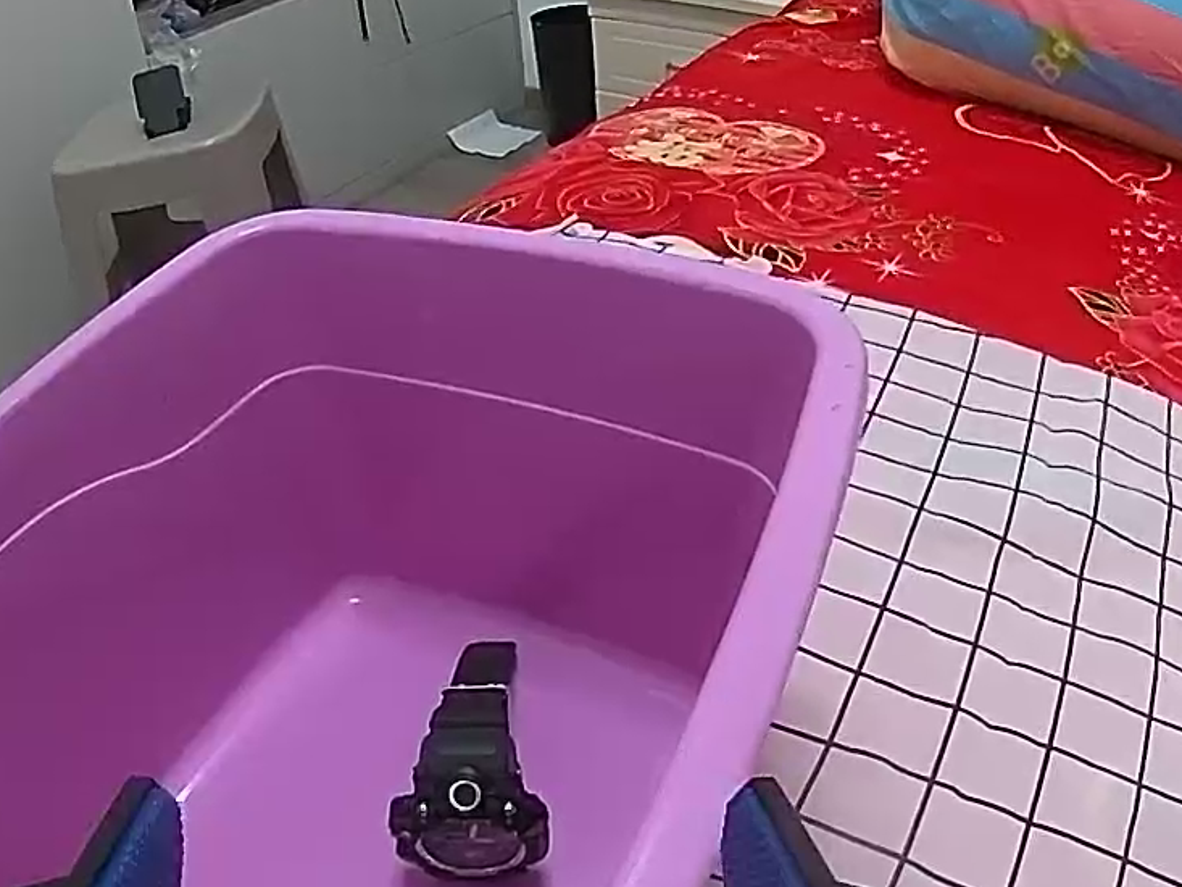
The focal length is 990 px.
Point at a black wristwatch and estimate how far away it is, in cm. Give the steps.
Location: (468, 820)
Edge pixels: (444, 692), (480, 878)
Apparent size = sqrt((480 - 444)**2 + (878 - 692)**2) = 189 px
Real size ~ 6.8 cm
Depth = focal length * real size / apparent size = 990 * 6.8 / 189 = 35.6 cm
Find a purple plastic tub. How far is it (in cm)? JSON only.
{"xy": [218, 550], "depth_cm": 40.2}
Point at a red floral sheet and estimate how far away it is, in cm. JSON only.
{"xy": [836, 171], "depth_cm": 77.6}
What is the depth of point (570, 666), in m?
0.427
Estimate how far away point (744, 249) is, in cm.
68.3
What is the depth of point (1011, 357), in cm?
55.5
